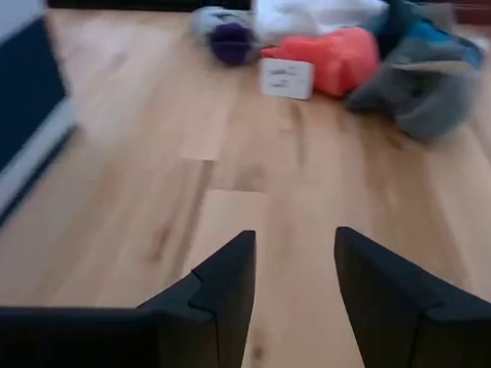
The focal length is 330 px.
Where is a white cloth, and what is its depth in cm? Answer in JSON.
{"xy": [284, 16], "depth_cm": 36.5}
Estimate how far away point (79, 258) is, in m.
0.210
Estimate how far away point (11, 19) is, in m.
0.215
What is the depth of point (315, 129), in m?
0.301
